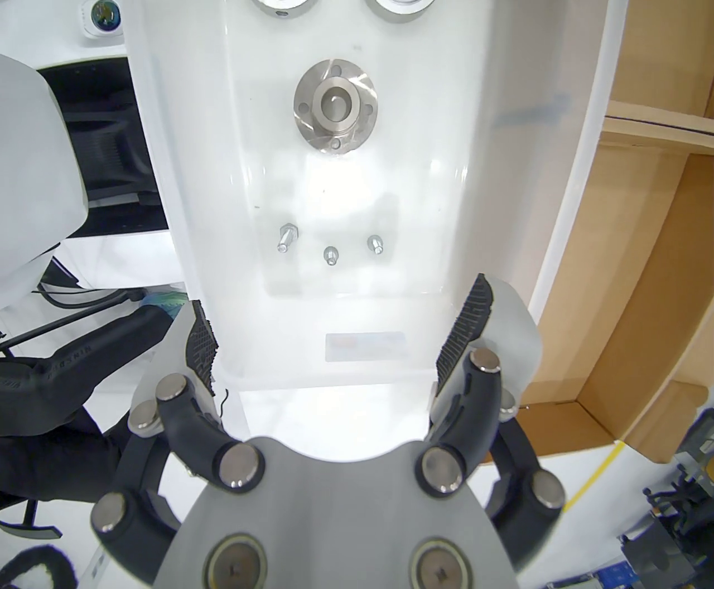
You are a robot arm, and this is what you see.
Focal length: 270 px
The spot at (x=216, y=525) — depth?

approximately 4.8 centimetres

Check whether the distance from the camera to the spot at (x=242, y=151) exceeds 10 centimetres.

yes

I'd like to know which is nearer the camera: the spot at (x=337, y=424) or the spot at (x=244, y=193).

the spot at (x=244, y=193)

